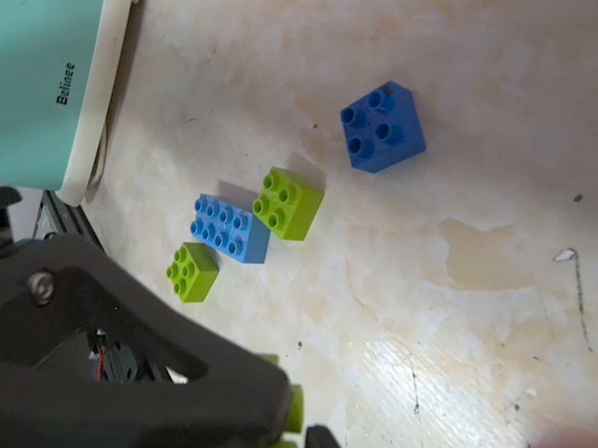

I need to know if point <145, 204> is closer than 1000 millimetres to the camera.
yes
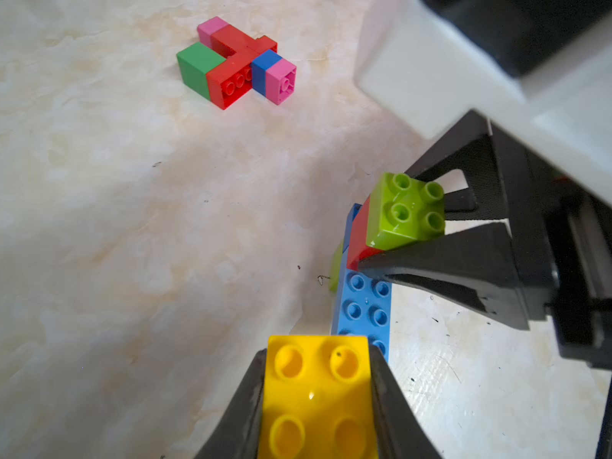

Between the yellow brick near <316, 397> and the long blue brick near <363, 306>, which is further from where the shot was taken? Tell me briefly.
The long blue brick is deeper.
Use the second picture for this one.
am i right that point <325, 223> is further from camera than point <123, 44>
no
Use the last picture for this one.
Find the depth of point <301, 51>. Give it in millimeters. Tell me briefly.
Its depth is about 342 millimetres.
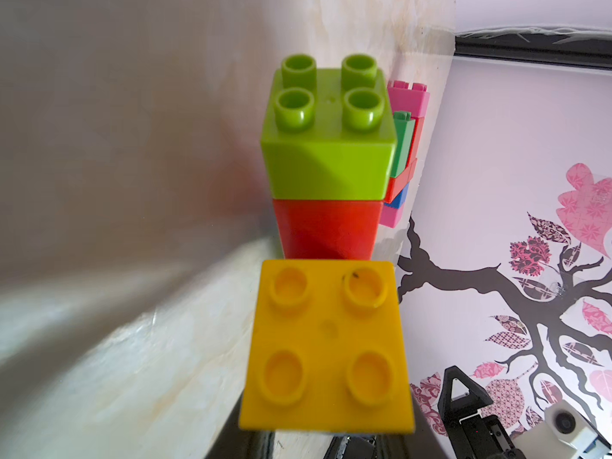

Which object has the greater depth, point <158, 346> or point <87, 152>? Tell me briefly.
Point <158, 346> is further.
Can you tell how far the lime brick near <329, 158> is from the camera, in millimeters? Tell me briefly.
Close to 71 millimetres.
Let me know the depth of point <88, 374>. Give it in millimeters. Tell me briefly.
I'd say 79 millimetres.
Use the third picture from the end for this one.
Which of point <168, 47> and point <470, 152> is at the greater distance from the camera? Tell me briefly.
It's point <168, 47>.
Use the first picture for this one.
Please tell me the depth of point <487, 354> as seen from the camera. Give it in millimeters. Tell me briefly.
Estimated at 206 millimetres.
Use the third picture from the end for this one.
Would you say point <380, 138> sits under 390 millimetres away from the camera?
yes
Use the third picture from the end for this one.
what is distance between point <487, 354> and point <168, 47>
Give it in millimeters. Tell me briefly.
Around 365 millimetres.
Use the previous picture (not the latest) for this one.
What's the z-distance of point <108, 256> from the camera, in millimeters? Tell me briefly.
199 millimetres, roughly.
